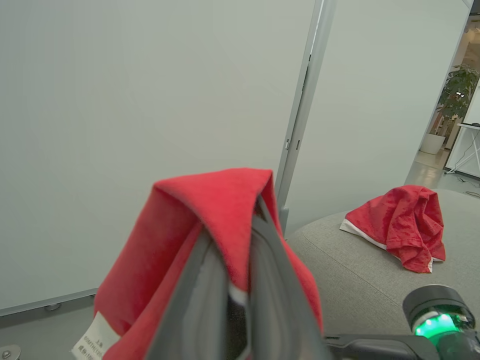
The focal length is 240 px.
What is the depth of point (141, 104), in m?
0.536
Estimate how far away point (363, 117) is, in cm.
98.7
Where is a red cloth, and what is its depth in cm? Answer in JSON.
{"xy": [398, 220], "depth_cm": 48.5}
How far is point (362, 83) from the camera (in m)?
0.902
